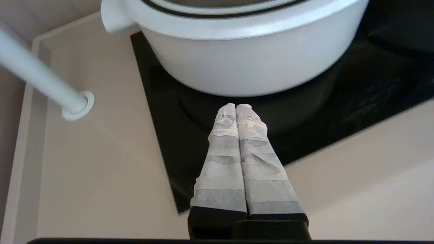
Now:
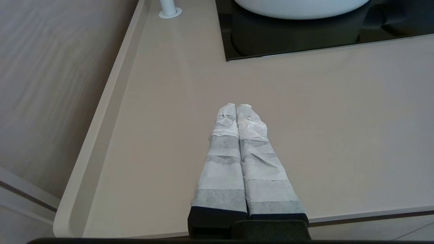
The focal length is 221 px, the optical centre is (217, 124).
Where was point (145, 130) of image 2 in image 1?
out of view
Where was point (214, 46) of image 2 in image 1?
[154, 175]
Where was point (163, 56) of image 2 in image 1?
[81, 214]
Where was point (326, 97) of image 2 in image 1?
out of view
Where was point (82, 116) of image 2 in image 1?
out of view
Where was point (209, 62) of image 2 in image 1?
[154, 219]
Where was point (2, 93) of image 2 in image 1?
out of view
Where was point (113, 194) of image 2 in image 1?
out of view
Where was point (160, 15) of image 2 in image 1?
[64, 114]
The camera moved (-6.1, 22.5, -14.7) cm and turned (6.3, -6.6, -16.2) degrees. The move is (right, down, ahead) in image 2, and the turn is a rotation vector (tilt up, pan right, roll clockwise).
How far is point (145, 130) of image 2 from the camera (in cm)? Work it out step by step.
Same point in image 1: out of view, so can't triangulate
Depth ≈ 31.2 cm
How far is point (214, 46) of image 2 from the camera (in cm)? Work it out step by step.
Same point in image 1: (154, 175)
Lens distortion: small
Corrected for the turn = (154, 175) rotated by (-6.3, 6.6, 16.2) degrees = (164, 183)
Shift in y = 183 − 46 = 137 px
Pixels from centre = 183 − 124 = 59 px
Depth = (focal length × move down − pixels from centre × move ahead) ÷ shift = (221 × 22.5 − 59 × (-14.7)) ÷ 137 = (4972.5 − (-867.3)) ÷ 137 = 5839.8 ÷ 137 = 42.6 cm
